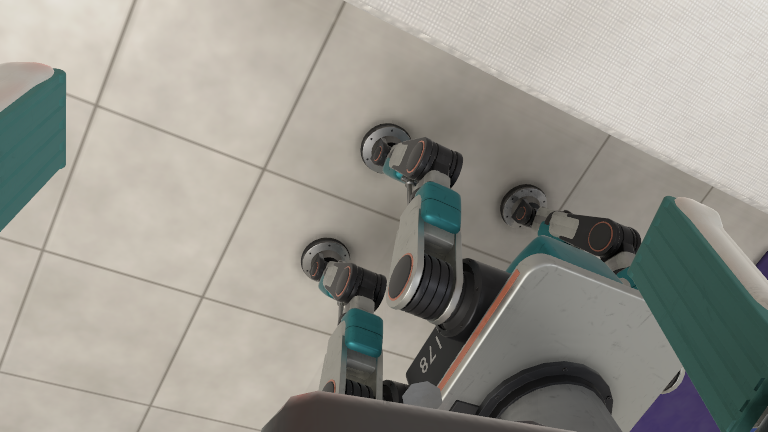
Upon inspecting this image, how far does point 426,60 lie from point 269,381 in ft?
2.52

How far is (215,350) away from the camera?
1.46 meters

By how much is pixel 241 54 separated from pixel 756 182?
84.7 centimetres

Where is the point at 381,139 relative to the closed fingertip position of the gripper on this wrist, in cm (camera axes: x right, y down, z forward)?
(-0.1, -12.8, 108.4)

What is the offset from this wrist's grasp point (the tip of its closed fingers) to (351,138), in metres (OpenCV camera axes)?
(-0.057, -0.133, 1.117)

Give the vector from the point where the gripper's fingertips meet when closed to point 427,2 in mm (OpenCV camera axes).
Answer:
(31, -128, 277)

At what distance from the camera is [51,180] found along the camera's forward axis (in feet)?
3.98

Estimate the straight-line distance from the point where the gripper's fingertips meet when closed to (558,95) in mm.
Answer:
361

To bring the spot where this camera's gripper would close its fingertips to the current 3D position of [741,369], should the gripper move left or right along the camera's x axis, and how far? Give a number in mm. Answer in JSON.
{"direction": "right", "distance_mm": 72}

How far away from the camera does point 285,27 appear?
1170 millimetres

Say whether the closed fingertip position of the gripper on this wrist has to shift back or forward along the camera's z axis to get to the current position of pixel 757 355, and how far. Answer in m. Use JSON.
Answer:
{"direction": "back", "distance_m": 0.040}

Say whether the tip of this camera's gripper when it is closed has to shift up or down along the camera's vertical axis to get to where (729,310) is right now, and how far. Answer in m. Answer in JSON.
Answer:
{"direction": "down", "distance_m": 0.028}

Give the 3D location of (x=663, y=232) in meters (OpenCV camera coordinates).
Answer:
(0.069, 0.004, 0.172)

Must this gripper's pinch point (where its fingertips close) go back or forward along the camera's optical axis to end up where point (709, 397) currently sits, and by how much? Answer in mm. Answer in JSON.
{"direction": "back", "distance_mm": 29}

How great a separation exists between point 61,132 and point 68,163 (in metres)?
1.15

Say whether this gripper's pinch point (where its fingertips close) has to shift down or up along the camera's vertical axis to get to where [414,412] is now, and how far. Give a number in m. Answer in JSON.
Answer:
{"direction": "down", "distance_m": 0.020}

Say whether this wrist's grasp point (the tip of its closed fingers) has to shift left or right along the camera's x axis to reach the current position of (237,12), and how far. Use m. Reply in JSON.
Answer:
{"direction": "left", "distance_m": 0.236}

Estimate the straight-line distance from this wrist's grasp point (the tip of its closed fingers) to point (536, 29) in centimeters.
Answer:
34.0

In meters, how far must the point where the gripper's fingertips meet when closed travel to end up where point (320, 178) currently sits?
1.15

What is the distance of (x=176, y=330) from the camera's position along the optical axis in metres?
1.41
